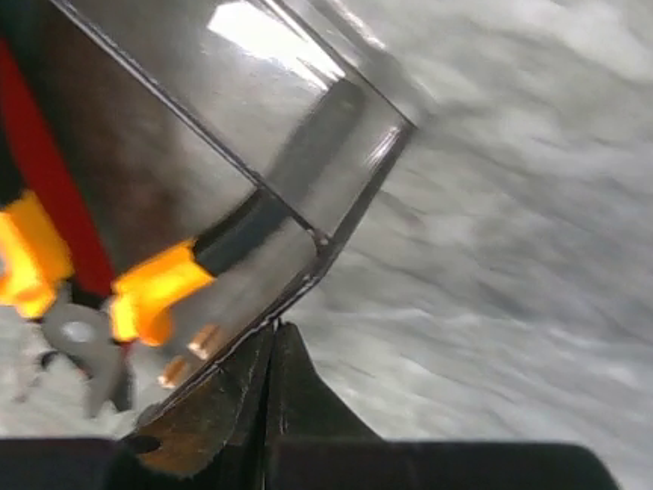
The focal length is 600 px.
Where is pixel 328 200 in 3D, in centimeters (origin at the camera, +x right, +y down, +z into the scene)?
(0.0, -1.2, 16.3)

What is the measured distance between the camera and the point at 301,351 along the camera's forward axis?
12.0 centimetres

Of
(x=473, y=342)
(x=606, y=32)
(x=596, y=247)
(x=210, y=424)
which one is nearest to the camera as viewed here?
(x=210, y=424)

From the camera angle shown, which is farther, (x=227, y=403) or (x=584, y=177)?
(x=584, y=177)

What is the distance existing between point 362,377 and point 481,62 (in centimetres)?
10.7

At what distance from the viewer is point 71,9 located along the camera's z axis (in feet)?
0.54

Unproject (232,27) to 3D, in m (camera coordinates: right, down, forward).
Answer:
(-0.024, -0.056, 0.153)

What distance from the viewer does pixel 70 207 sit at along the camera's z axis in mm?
181

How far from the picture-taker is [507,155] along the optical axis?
144 millimetres

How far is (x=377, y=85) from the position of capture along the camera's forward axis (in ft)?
0.48

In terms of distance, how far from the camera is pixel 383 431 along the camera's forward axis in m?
0.21

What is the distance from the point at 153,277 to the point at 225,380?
7.6cm

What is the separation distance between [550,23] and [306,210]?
7.5 cm

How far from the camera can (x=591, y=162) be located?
13.8 centimetres

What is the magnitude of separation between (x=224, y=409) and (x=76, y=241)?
0.372ft

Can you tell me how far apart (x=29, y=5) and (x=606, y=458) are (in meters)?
0.22

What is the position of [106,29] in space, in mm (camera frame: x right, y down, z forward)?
(-62, -61, 166)

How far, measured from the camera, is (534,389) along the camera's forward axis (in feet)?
0.57

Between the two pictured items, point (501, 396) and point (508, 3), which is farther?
point (501, 396)

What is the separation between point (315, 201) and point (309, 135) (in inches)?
0.71

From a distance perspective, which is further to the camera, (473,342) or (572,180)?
(473,342)

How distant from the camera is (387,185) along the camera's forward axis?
15.9 centimetres

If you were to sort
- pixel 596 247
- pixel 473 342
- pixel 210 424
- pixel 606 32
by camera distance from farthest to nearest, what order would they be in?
1. pixel 473 342
2. pixel 596 247
3. pixel 606 32
4. pixel 210 424
